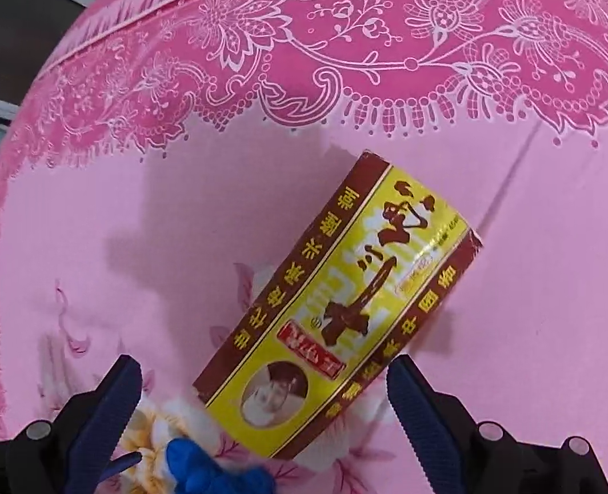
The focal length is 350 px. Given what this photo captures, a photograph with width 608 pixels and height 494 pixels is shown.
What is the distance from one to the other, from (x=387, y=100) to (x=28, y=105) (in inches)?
15.40

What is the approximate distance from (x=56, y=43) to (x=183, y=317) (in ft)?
3.850

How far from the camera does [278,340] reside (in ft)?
0.411

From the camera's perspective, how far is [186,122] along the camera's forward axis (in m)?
0.192

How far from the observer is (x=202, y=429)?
171 millimetres

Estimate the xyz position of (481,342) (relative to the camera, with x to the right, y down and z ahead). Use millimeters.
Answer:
(75, 38, 129)

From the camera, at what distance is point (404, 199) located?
0.117m

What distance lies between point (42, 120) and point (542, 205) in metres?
0.410

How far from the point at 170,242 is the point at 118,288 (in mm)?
55

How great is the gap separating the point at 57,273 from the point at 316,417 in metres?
0.236

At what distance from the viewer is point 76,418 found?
0.063 meters

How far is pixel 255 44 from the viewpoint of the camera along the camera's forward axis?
0.179 metres

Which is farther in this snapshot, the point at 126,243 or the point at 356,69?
the point at 126,243

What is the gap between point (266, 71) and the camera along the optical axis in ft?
0.571

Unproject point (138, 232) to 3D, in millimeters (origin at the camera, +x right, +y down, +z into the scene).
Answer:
(-102, -10, 199)

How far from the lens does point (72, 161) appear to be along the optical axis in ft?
0.775

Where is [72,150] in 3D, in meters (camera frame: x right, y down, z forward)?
(-0.190, -0.084, 0.238)

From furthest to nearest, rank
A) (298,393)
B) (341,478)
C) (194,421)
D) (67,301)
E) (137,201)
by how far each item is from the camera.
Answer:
(67,301), (137,201), (194,421), (341,478), (298,393)

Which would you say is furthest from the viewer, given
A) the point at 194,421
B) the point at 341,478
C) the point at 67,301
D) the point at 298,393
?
the point at 67,301

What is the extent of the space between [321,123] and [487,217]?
8.7 centimetres

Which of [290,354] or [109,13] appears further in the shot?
[109,13]

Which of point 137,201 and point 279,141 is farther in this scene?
point 137,201

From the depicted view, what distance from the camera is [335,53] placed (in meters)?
0.160
